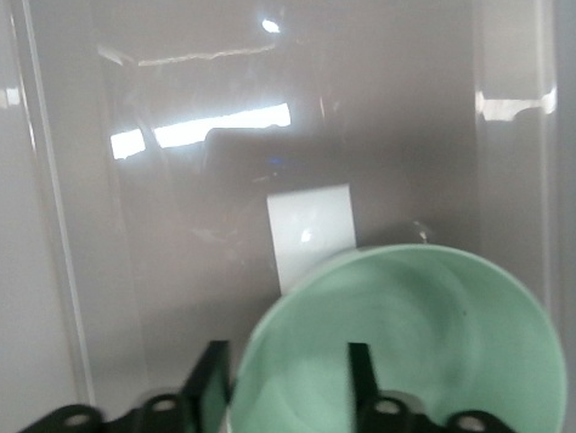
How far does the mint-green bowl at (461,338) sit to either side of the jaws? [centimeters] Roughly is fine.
Right 7 cm
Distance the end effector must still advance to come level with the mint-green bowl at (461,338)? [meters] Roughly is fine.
0.04 m
